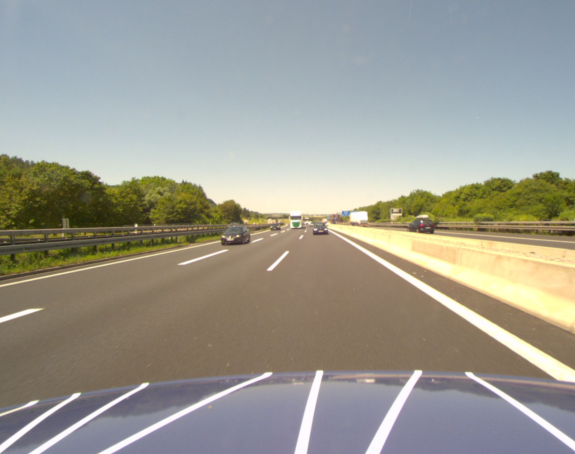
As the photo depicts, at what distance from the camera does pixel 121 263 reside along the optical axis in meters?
14.6

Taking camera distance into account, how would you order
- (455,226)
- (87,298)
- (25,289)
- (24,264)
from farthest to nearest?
(455,226)
(24,264)
(25,289)
(87,298)

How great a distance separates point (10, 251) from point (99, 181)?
132ft

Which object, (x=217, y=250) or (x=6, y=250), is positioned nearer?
(x=6, y=250)

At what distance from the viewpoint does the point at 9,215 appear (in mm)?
38798

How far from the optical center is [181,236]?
24.8 metres

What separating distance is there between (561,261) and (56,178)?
50317mm

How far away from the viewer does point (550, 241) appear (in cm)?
1675

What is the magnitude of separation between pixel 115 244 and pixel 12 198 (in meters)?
31.9

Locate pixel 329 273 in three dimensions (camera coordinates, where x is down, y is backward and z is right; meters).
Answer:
(1.47, -9.00, 1.36)

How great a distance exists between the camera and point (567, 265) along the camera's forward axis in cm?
599

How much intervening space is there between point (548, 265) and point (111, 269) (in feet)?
48.7

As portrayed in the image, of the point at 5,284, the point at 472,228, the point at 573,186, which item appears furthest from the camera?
the point at 573,186

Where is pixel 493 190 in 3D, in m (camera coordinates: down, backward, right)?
(-9.64, -70.16, 53.94)

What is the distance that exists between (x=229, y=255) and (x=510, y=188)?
82238 millimetres

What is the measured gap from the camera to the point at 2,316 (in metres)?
6.49

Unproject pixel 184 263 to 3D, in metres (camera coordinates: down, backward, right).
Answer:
(1.62, -13.50, -4.45)

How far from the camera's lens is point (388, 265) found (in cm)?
1016

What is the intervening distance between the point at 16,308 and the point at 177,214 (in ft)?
223

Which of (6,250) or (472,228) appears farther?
(472,228)

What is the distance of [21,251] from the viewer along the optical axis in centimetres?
1208

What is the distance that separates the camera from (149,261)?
1492 cm

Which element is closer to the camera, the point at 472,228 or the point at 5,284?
the point at 5,284
